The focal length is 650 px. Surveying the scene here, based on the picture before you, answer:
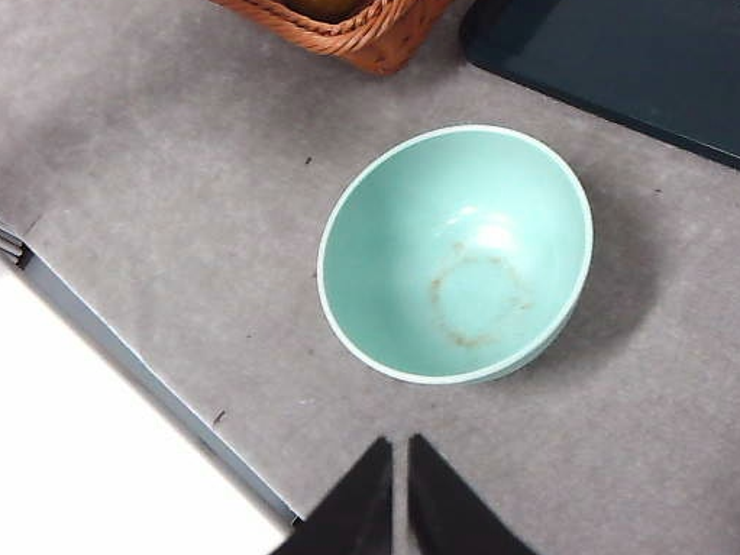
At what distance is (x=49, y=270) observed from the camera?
44.7 cm

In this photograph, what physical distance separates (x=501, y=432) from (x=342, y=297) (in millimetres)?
95

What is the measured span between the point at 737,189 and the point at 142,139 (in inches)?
14.48

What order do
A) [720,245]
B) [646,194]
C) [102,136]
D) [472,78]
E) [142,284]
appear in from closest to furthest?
[720,245] < [646,194] < [472,78] < [142,284] < [102,136]

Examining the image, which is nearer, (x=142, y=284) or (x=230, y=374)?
(x=230, y=374)

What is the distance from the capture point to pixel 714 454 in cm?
25.6

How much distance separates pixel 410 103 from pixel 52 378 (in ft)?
0.889

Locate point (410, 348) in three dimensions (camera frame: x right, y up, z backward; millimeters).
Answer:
(19, -33, -305)

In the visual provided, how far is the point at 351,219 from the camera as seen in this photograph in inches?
12.21

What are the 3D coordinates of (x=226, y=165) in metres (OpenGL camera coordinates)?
(-0.091, 0.071, -0.422)

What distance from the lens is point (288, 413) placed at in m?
0.335

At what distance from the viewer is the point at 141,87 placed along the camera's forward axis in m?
0.484

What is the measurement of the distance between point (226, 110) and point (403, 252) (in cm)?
18.6

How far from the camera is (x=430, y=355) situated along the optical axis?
1.001 ft

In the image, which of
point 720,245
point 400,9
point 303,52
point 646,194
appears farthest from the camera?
point 303,52

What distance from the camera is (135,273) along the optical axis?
41.4 centimetres

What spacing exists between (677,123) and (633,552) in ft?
0.649

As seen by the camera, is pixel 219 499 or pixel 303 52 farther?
pixel 303 52

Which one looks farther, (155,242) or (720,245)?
(155,242)

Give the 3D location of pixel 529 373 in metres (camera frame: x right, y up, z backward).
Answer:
(0.074, -0.044, -0.297)

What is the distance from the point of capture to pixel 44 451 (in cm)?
38.4

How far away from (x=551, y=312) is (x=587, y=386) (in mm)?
36

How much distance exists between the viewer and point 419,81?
0.390 metres
